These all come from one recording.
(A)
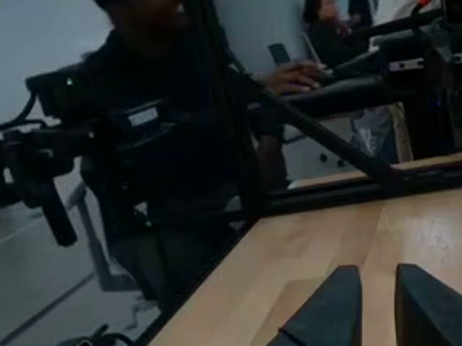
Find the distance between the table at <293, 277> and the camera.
about 57.6 cm
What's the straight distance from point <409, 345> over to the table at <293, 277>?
about 49.8 cm
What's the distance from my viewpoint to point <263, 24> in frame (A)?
about 497.5 cm
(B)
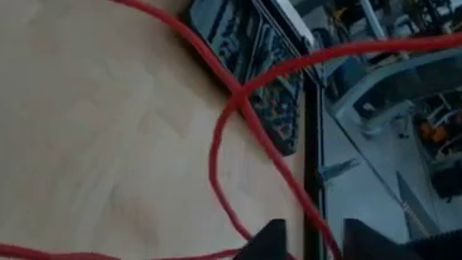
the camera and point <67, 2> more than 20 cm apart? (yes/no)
yes
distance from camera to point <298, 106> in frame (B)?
about 48.3 cm
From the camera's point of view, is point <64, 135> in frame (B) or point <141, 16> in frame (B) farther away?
point <141, 16> in frame (B)
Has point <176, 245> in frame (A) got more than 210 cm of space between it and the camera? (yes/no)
no
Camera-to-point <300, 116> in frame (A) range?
about 76.2 cm
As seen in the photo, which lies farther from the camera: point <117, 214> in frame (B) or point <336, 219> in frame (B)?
point <336, 219> in frame (B)
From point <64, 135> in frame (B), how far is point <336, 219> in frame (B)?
about 240.8 cm
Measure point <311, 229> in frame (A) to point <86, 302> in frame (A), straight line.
about 239.0 cm
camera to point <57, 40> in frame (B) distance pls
about 26.8 cm
